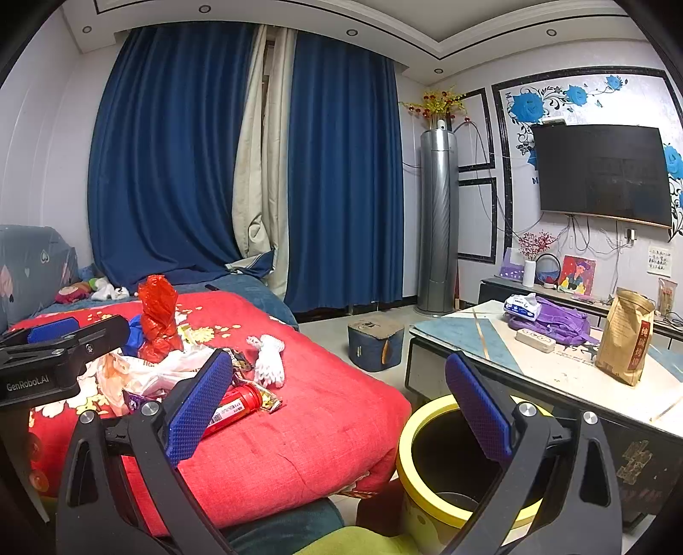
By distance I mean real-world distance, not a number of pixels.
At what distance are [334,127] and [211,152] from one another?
3.320 ft

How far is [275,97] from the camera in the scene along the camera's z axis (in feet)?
5.272

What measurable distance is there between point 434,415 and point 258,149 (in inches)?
74.36

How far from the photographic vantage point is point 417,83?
2.274m

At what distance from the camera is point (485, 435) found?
68 mm

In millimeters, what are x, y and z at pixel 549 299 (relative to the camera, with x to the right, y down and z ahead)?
(1391, 128, 1317)

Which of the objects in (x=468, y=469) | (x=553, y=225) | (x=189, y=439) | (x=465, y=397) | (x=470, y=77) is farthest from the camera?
(x=470, y=77)

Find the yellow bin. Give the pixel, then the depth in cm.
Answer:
(431, 477), 38.5 cm

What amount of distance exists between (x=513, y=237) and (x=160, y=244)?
108.41 inches

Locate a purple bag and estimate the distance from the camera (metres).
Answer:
[555, 320], 0.758 metres

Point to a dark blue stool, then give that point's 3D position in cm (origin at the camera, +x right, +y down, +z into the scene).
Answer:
(376,346), at (19.8, 35.3, 136.6)

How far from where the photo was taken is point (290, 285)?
2056mm

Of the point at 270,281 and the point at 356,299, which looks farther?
the point at 356,299

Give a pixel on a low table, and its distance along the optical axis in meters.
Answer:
(533,366), 0.570 meters

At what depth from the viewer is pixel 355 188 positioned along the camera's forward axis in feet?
6.940

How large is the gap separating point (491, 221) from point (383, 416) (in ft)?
7.696

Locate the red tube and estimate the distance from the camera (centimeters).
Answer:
(234,405), 23.7 centimeters

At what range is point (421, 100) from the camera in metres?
2.319

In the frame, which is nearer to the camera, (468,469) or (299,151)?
(468,469)

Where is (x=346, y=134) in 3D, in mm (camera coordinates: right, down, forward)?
(63, -1246, 1985)

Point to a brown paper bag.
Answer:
(625,337)

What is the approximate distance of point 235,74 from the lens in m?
1.411

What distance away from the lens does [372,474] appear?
0.872 ft
